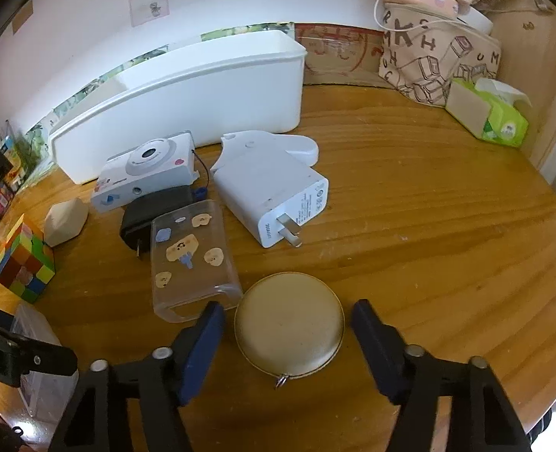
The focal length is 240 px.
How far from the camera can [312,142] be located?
19.2 centimetres

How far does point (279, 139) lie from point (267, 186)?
0.073 meters

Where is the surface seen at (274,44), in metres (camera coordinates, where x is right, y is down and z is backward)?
(-0.010, -0.302, -0.308)

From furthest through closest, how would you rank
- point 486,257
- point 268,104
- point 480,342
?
point 268,104 > point 486,257 > point 480,342

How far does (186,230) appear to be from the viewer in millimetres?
126

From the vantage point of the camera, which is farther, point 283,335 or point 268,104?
point 268,104

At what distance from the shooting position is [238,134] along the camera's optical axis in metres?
0.200

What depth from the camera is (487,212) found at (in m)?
0.154

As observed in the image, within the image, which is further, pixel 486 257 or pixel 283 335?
pixel 486 257

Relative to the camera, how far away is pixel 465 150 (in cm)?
21.2

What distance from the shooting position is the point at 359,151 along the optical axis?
0.205 metres

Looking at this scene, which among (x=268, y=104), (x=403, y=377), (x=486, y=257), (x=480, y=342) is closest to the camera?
(x=403, y=377)

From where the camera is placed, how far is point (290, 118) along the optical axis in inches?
8.34

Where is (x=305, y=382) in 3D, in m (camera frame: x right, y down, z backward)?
(0.013, 0.077, -0.098)

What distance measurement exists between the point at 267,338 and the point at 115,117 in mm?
228

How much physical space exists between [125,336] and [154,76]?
42.0cm

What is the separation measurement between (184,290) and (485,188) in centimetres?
27.5

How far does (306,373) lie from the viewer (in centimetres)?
9.1

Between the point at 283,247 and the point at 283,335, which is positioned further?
the point at 283,247

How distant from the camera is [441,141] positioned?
0.723ft

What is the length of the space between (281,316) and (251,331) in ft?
0.051

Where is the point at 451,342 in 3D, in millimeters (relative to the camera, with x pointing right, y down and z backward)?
(101, 66, -98)

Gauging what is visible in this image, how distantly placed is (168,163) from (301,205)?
3.98 inches
